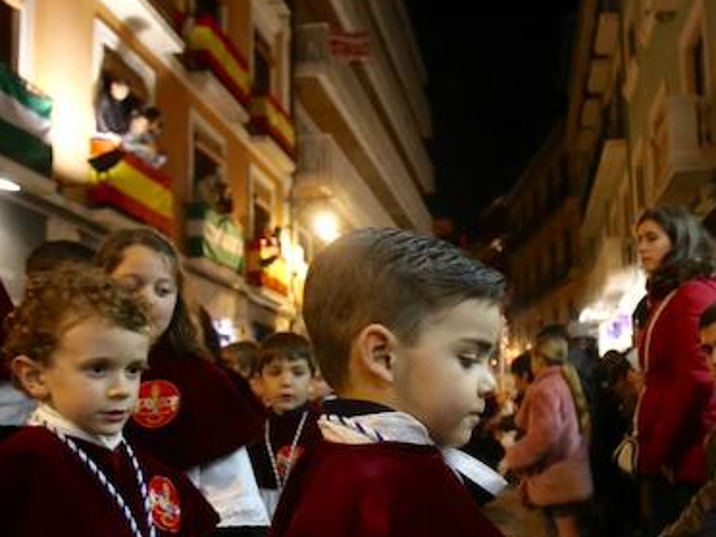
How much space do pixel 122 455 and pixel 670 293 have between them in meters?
2.57

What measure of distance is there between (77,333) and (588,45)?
2832cm

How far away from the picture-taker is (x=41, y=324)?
2258 mm

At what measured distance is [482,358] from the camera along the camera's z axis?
1405 mm

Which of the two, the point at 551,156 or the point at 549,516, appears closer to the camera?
the point at 549,516

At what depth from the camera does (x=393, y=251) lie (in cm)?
140

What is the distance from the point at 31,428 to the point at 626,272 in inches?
706

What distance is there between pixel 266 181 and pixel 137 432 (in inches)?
634

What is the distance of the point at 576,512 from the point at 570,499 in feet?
1.04

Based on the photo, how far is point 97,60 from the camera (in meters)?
11.7

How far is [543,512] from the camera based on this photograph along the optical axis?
6.32 meters

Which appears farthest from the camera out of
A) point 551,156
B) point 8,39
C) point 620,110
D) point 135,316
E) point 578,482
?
point 551,156

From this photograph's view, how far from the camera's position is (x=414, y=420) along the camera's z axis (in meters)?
1.30

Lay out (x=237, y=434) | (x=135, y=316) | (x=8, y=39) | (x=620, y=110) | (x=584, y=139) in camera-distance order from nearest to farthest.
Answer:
(x=135, y=316)
(x=237, y=434)
(x=8, y=39)
(x=620, y=110)
(x=584, y=139)

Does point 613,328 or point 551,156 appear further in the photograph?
point 551,156

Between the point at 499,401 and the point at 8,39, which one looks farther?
the point at 499,401

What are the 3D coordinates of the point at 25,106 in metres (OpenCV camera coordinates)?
(-3.40, -1.63, 9.65)

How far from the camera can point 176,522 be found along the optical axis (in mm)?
2328

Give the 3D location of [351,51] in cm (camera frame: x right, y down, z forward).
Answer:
(-3, -503, 2070)

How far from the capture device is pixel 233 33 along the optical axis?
17124mm

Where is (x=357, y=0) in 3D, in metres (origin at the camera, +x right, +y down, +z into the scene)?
(0.15, -8.03, 26.95)

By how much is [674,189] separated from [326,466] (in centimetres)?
1307

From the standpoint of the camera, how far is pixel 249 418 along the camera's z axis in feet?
9.85
